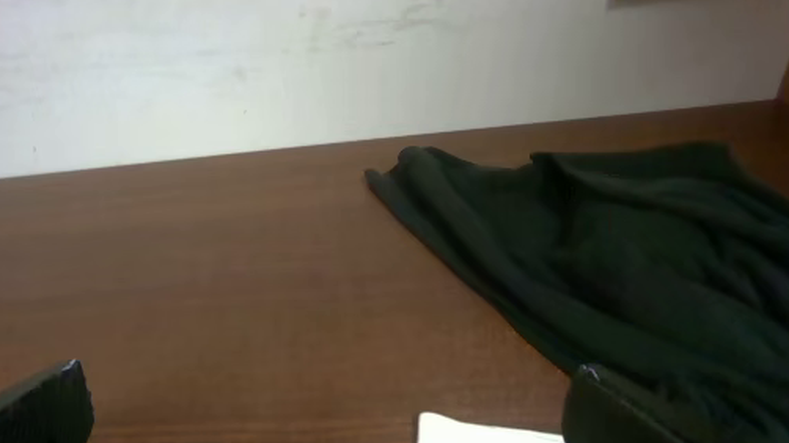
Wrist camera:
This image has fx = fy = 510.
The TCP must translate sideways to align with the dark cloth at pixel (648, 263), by 7.6 inches right.
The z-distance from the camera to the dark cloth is 12.1 inches.
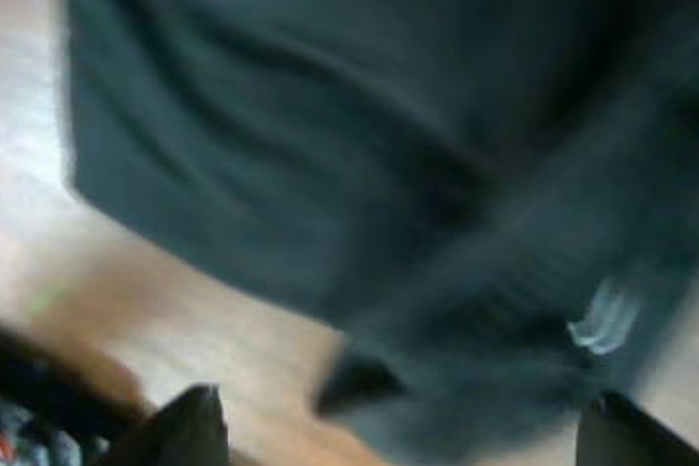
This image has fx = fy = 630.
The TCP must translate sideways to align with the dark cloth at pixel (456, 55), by 0.7 inches right.
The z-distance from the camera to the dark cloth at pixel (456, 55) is 8.0 inches.
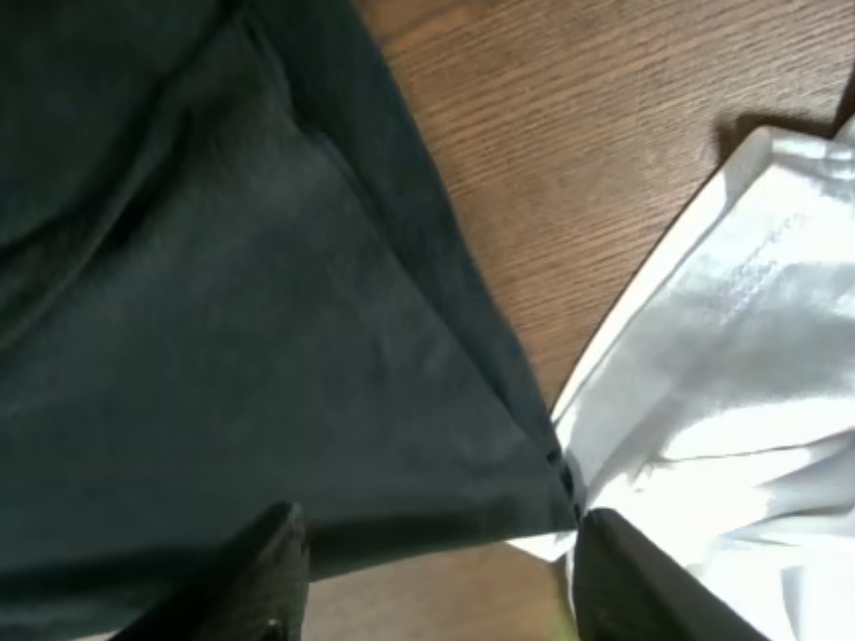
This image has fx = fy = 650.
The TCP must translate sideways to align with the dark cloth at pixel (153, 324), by 3.5 inches left.
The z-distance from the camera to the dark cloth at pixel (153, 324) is 8.0 inches.
